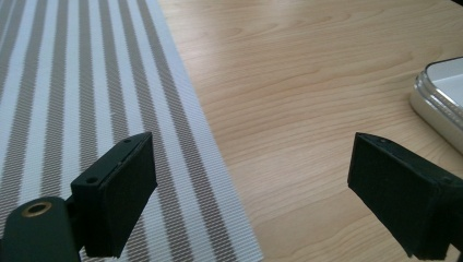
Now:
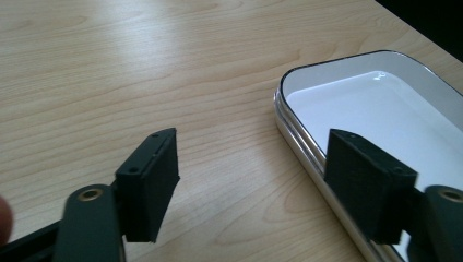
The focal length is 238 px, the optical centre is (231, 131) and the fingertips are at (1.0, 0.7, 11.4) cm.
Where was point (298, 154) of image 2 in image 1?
[440, 129]
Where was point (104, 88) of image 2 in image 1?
[276, 79]
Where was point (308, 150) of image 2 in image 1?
[459, 121]
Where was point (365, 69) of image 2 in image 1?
out of view
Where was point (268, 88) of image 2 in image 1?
[395, 82]
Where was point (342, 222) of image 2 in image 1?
out of view
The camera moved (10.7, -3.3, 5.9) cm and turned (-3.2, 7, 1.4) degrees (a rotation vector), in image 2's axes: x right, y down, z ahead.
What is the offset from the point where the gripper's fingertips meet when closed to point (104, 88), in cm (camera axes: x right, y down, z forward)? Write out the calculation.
Same point in image 1: (276, 79)
Lens distortion: small
Corrected for the turn = (276, 79) rotated by (3.2, -7, -1.4) degrees = (245, 65)
Disparity in x = 245 − 104 = 141 px
Pixels from centre = 245 − 231 = 14 px
Depth = (focal length × move right − pixels from centre × move ahead) / disparity = (238 × 10.7 − 14 × 5.9) / 141 = (2546.6 − 82.6) / 141 = 2464 / 141 = 17.5 cm
Right of the camera = (x − centre x) × depth / focal length = (104 − 231) × 17.5 / 238 = -9.3 cm
Down from the camera = (y − centre y) × depth / focal length = (88 − 131) × 17.5 / 238 = -3.2 cm
Offset = (right, down, depth) − fingertips = (-9.3, -3.2, 17.5) − (1.0, 0.7, 11.4) = (-10.3, -3.9, 6.1) cm
If I closed now, would that point be between the fingertips? no
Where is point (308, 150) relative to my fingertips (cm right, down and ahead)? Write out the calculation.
Same point in image 1: (459, 121)
Lens distortion: small
Corrected for the turn = (459, 121) rotated by (3.2, -7, -1.4) degrees = (409, 105)
Disparity in x = 409 − 308 = 101 px
Pixels from centre = 409 − 231 = 178 px
Depth = (focal length × move right − pixels from centre × move ahead) / disparity = (238 × 10.7 − 178 × 5.9) / 101 = (2546.6 − 1050.2) / 101 = 1496.4 / 101 = 14.8 cm
Right of the camera = (x − centre x) × depth / focal length = (308 − 231) × 14.8 / 238 = 4.8 cm
Down from the camera = (y − centre y) × depth / focal length = (150 − 131) × 14.8 / 238 = 1.2 cm
Offset = (right, down, depth) − fingertips = (4.8, 1.2, 14.8) − (1.0, 0.7, 11.4) = (3.8, 0.5, 3.4) cm
If I closed now, would that point be between the fingertips? no
